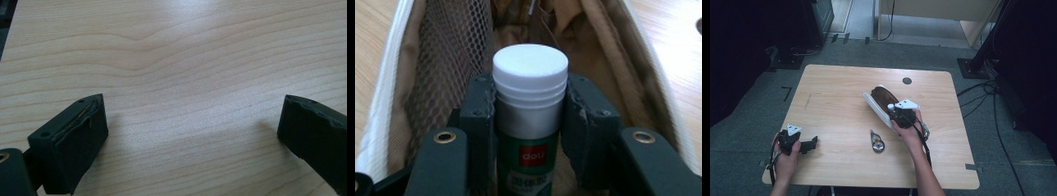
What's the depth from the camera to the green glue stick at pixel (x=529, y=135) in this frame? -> 0.09 meters
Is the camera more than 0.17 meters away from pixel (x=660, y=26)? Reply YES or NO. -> YES
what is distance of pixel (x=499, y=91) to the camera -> 0.09 meters
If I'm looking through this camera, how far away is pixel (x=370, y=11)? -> 0.26 meters
